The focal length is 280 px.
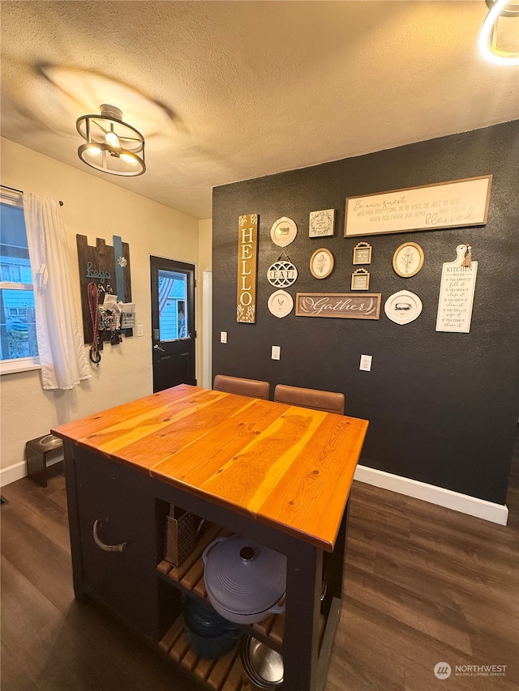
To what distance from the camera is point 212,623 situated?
1.05 metres

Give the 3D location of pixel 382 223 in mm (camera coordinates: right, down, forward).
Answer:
(946, -943, 2129)

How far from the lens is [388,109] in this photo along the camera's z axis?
1.67 meters

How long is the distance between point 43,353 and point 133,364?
0.98 meters

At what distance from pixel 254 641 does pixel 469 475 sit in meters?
1.84

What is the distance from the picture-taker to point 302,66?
1.40 metres

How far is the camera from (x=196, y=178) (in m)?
2.66

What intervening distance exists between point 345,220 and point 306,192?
45 cm

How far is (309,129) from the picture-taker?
1.87 m

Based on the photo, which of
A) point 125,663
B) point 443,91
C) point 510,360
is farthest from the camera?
point 510,360

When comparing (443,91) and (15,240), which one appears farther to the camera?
(15,240)

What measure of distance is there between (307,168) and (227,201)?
2.77 feet

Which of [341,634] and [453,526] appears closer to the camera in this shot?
[341,634]

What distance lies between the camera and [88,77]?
149 cm

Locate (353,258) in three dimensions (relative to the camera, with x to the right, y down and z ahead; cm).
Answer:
(77, -71, 226)

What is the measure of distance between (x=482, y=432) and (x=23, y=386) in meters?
3.59

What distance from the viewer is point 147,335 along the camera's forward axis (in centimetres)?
342

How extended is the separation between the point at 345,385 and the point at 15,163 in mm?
3179

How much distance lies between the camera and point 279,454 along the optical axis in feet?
3.55

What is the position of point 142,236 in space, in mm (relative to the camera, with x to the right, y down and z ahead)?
(-1363, -1273, 3215)

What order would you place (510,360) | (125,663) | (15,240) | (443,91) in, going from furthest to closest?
(15,240)
(510,360)
(443,91)
(125,663)

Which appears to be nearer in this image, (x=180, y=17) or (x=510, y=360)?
(x=180, y=17)

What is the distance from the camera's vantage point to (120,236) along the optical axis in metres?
2.98
